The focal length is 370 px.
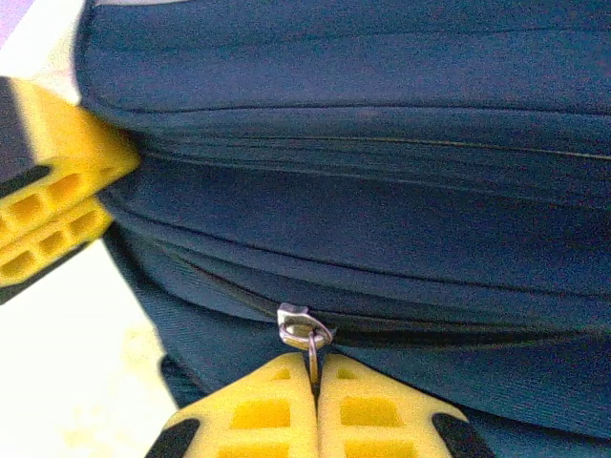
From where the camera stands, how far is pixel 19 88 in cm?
10.8

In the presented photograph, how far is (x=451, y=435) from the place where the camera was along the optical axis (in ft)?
0.19

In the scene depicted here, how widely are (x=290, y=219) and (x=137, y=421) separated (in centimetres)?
17.9

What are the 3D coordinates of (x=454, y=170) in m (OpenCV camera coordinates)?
(0.036, -0.015, 0.091)

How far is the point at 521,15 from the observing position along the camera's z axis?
89 mm

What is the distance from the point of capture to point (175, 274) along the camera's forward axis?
0.14 m

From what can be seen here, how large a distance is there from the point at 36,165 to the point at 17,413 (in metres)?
0.22

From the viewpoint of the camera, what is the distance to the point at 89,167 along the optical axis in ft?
0.37

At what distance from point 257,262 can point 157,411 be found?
0.16 m

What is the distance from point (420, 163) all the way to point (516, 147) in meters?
0.02

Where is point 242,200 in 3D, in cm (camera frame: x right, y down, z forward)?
(-2.1, -0.9, 11.8)

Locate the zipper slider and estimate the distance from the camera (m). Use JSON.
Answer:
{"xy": [302, 320], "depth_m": 0.105}

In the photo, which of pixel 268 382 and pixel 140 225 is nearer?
pixel 268 382

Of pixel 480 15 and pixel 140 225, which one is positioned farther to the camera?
pixel 140 225

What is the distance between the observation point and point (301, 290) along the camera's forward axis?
11.1 cm

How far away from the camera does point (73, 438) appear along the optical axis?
221 millimetres

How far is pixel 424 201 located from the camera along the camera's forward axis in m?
0.10

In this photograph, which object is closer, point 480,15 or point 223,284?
point 480,15
